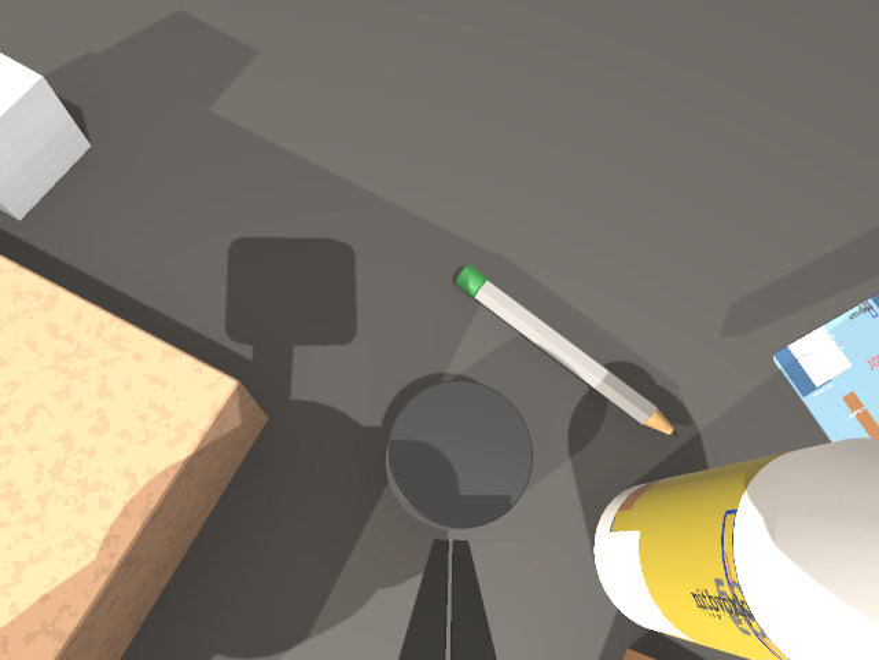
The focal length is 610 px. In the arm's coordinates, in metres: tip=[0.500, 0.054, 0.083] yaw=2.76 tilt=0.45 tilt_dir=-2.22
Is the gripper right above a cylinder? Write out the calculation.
Cylinder: pixel (459, 455)
Spot straight below the gripper: (423, 553)
Offset right in the image ≈ 0.010 m
Offset up in the image ≈ 0.034 m
Image right, in the arm's axes = (cos(yaw), sin(yaw)) = (cos(2.76), sin(2.76)) = (-0.928, 0.372)
Image up, in the arm's axes = (-sin(yaw), cos(yaw)) = (-0.372, -0.928)
Move = offset right * image right + offset up * image up = 0.010 * (-0.928, 0.372) + 0.034 * (-0.372, -0.928) = (-0.022, -0.028) m
Target = tip + move = (0.500, 0.054) + (-0.022, -0.028) = (0.478, 0.026) m
Length of the move = sqrt((-0.022)^2 + (-0.028)^2) = 0.036 m
Lined up (within 0.02 m)? 0.036 >= 0.02, so no
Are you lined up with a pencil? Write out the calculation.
Pencil: pixel (562, 349)
Spot straight below the gripper: (423, 553)
Offset right in the image ≈ 0.055 m
Offset up in the image ≈ 0.083 m
Image right, in the arm's axes = (cos(yaw), sin(yaw)) = (cos(2.76), sin(2.76)) = (-0.928, 0.372)
Image up, in the arm's axes = (-sin(yaw), cos(yaw)) = (-0.372, -0.928)
Move = offset right * image right + offset up * image up = 0.055 * (-0.928, 0.372) + 0.083 * (-0.372, -0.928) = (-0.082, -0.057) m
Target = tip + move = (0.500, 0.054) + (-0.082, -0.057) = (0.418, -0.003) m
Length of the move = sqrt((-0.082)^2 + (-0.057)^2) = 0.100 m
Lined up (within 0.02 m)? 0.100 >= 0.02, so no
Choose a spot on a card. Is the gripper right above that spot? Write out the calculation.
Card: pixel (839, 373)
Spot straight below the gripper: (423, 553)
Offset right in the image ≈ 0.188 m
Offset up in the image ≈ 0.084 m
Image right, in the arm's axes = (cos(yaw), sin(yaw)) = (cos(2.76), sin(2.76)) = (-0.928, 0.372)
Image up, in the arm's axes = (-sin(yaw), cos(yaw)) = (-0.372, -0.928)
Move = offset right * image right + offset up * image up = 0.188 * (-0.928, 0.372) + 0.084 * (-0.372, -0.928) = (-0.206, -0.008) m
Target = tip + move = (0.500, 0.054) + (-0.206, -0.008) = (0.294, 0.046) m
Length of the move = sqrt((-0.206)^2 + (-0.008)^2) = 0.206 m
Lined up (within 0.02 m)? 0.206 >= 0.02, so no
